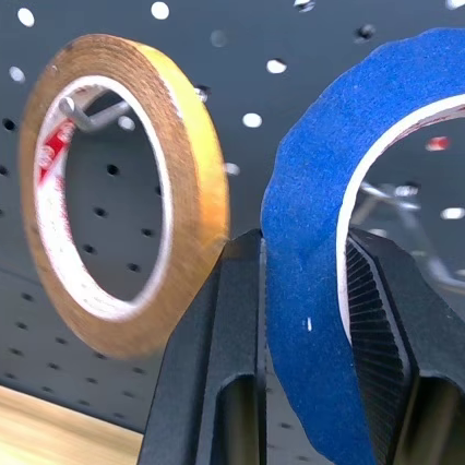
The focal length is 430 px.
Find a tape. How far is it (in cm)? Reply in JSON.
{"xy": [95, 66], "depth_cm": 13.7}
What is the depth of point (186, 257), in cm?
12.1
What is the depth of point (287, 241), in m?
0.094
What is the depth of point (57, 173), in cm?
18.3
